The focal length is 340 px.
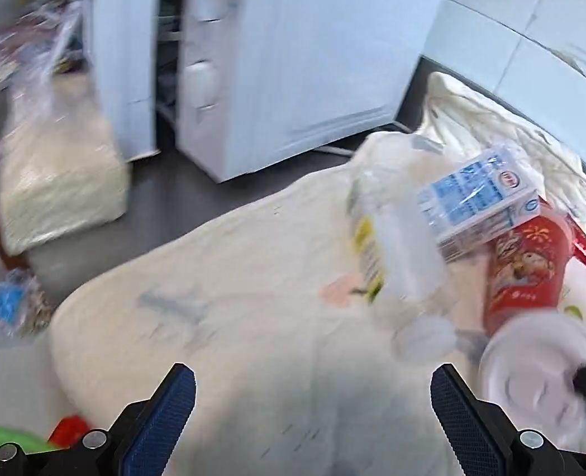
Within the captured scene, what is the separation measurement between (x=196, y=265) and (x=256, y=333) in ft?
0.221

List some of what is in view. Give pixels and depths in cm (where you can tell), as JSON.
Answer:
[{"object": "lid", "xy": [533, 372]}, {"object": "quilted cloth", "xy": [310, 474], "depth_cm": 15.5}, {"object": "crumpled plastic bag", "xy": [9, 306]}]

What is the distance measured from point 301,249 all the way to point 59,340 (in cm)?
19.4

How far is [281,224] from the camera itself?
0.935 ft

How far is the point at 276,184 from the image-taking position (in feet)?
1.081

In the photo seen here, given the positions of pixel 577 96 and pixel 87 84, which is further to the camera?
pixel 577 96

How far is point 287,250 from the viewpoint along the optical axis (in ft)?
0.874

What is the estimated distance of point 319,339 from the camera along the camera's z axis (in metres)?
0.218

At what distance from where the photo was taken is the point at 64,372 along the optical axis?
0.181 metres

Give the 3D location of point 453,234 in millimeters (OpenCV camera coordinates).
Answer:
(132, -5, 265)

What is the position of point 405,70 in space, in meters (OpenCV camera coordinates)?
(0.140, -0.220, 0.389)

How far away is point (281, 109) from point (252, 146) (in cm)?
4.1

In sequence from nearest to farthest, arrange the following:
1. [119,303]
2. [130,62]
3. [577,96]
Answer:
1. [119,303]
2. [130,62]
3. [577,96]

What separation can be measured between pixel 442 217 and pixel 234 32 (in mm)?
219

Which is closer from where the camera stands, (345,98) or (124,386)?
(124,386)

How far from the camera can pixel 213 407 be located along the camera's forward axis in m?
0.173

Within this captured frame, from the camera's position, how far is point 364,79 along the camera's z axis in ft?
1.112

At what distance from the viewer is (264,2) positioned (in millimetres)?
195
